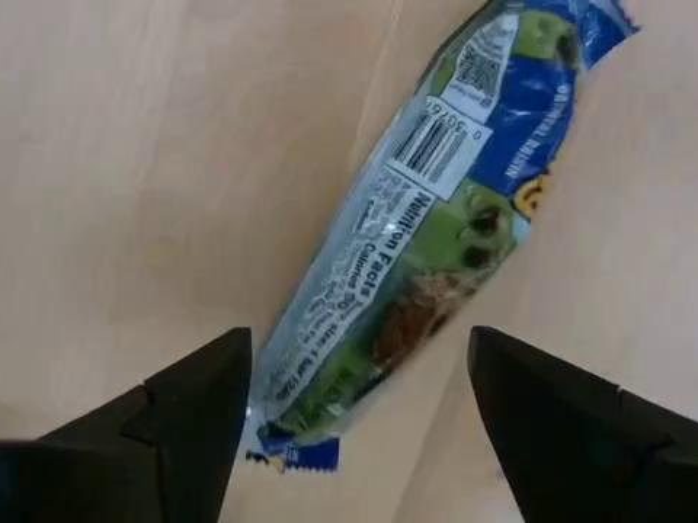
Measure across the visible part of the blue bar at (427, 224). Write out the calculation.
Real size ≈ 3.9 cm
Edges: (353, 184), (501, 265)
Apparent size = √((501 - 353)² + (265 - 184)²) = 169 px
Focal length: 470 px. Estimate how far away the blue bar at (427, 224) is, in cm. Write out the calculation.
Distance from the camera = focal length · real size / apparent size = 470 · 3.9 / 169 = 10.8 cm
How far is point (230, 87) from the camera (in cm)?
11.1
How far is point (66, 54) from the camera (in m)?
0.11
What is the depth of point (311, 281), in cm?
11.6
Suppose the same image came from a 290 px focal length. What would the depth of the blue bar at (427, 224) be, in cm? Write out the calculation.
Distance from the camera = focal length · real size / apparent size = 290 · 3.9 / 169 = 6.7 cm
